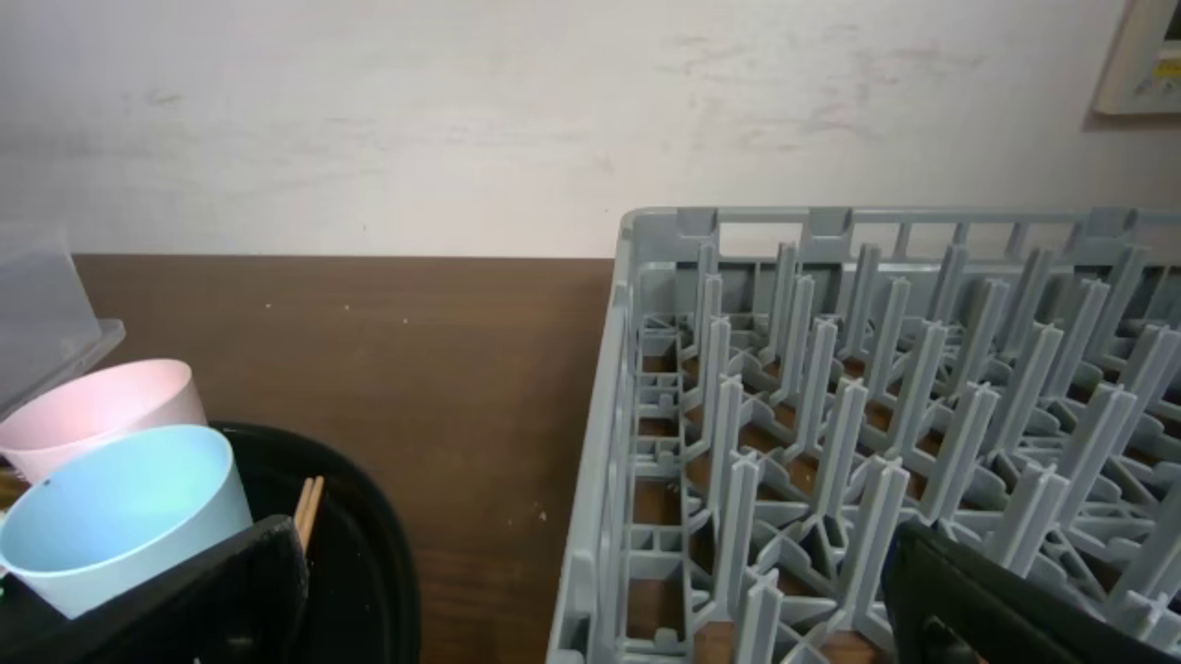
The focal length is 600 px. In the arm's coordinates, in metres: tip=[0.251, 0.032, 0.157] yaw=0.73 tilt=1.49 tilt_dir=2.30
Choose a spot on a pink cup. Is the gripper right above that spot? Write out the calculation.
Pink cup: at (133, 397)
Going straight down, the gripper lands: below the image
Error right in the image ≈ -0.237 m
Error up in the image ≈ 0.182 m
Image right, in the arm's axes = (cos(yaw), sin(yaw)) = (cos(0.73), sin(0.73)) = (0.745, 0.667)
Image up, in the arm's axes = (-sin(yaw), cos(yaw)) = (-0.667, 0.745)
Move = error right · image right + error up · image up = -0.237 · (0.745, 0.667) + 0.182 · (-0.667, 0.745) = (-0.298, -0.022) m
Target = tip + move = (0.251, 0.032) + (-0.298, -0.022) = (-0.047, 0.010) m
Length of the move = √((-0.298)² + (-0.022)²) = 0.299 m
Lined up (within 0.02 m)? 0.299 ≥ 0.02, so no
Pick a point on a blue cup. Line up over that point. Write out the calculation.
Blue cup: at (141, 504)
Going straight down, the gripper lands: below the image
Error right in the image ≈ -0.197 m
Error up in the image ≈ 0.119 m
Image right, in the arm's axes = (cos(yaw), sin(yaw)) = (cos(0.73), sin(0.73)) = (0.745, 0.667)
Image up, in the arm's axes = (-sin(yaw), cos(yaw)) = (-0.667, 0.745)
Move = error right · image right + error up · image up = -0.197 · (0.745, 0.667) + 0.119 · (-0.667, 0.745) = (-0.226, -0.043) m
Target = tip + move = (0.251, 0.032) + (-0.226, -0.043) = (0.025, -0.011) m
Length of the move = √((-0.226)² + (-0.043)²) = 0.230 m
Lined up already (within 0.02 m)? 0.230 ≥ 0.02, so no
